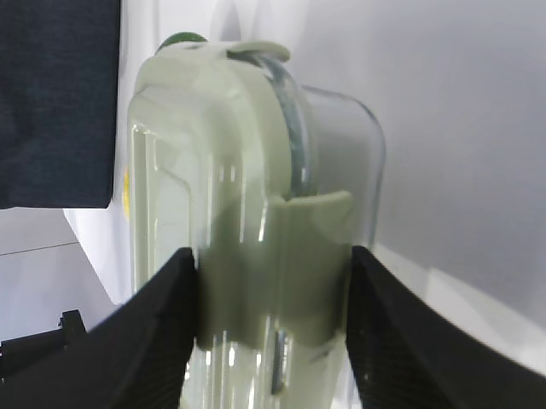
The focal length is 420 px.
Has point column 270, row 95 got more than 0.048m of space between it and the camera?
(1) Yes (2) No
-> 1
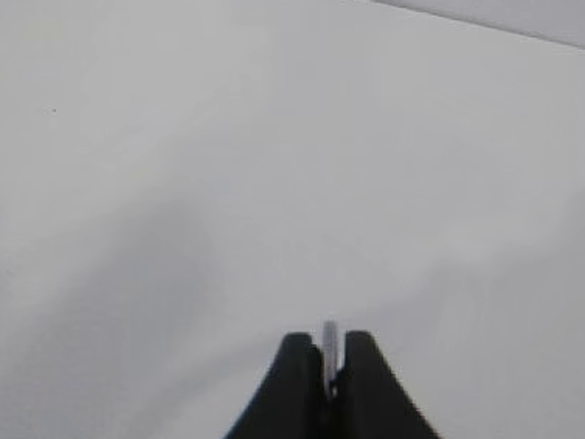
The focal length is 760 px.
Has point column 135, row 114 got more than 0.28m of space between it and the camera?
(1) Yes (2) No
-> 1
